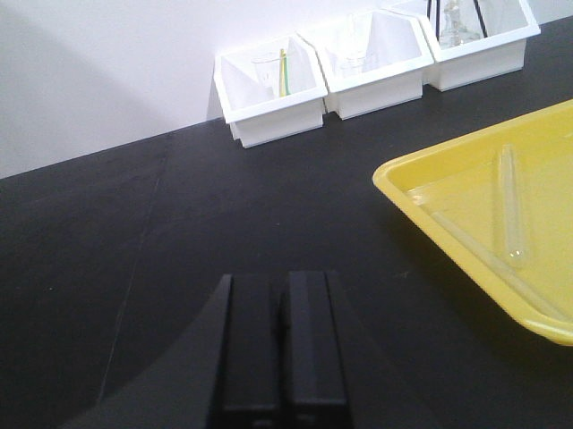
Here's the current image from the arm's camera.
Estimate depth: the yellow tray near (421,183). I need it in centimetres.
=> Roughly 44.9 centimetres.
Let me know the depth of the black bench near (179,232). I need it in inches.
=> Its depth is about 19.5 inches.
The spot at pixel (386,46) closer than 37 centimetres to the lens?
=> No.
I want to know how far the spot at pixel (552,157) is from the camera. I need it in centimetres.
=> It's 43.6 centimetres away.
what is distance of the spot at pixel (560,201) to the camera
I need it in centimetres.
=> That's 37.7 centimetres.
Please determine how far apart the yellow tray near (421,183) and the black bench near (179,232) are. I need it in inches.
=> That's roughly 10.5 inches.
